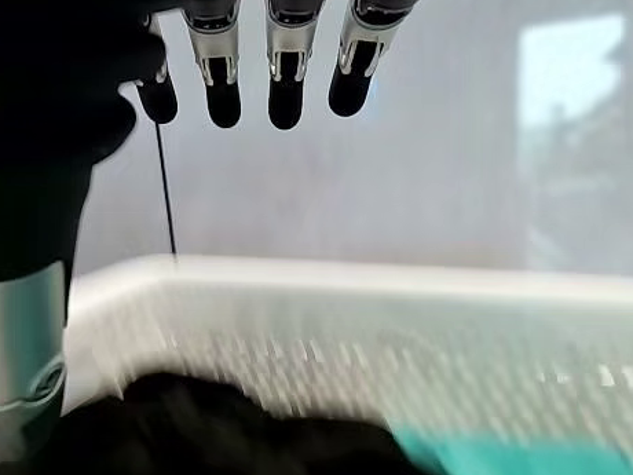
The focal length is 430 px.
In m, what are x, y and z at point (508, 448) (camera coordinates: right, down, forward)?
(0.105, 0.118, 0.261)

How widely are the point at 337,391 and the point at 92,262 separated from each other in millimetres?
424

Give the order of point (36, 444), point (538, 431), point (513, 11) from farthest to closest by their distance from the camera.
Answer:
point (513, 11) → point (538, 431) → point (36, 444)

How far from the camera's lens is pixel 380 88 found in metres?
0.480

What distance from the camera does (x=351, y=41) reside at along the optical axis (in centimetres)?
14.0

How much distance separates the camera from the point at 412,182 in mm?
484

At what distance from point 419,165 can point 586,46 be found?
0.588ft

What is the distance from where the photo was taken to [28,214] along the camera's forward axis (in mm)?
54

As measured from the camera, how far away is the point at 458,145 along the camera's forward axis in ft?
1.555

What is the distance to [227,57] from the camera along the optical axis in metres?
0.150

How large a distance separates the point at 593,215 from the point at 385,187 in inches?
7.55

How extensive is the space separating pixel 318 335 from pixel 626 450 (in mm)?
184

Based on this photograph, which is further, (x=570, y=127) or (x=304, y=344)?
(x=570, y=127)

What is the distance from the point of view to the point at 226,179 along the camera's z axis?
1.697ft

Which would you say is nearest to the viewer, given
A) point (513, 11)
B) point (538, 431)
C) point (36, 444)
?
point (36, 444)

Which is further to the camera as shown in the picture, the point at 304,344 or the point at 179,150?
the point at 179,150

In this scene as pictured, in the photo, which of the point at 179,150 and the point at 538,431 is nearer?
the point at 538,431

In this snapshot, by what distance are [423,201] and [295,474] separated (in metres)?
0.334

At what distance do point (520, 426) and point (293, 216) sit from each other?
302 millimetres

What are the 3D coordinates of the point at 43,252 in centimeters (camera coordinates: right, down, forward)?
(-4.1, 0.2, 6.0)

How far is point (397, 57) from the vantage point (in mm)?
475

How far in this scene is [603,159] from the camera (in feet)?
1.498

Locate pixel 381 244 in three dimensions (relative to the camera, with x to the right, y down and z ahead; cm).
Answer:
(7.0, 0.8, 49.4)
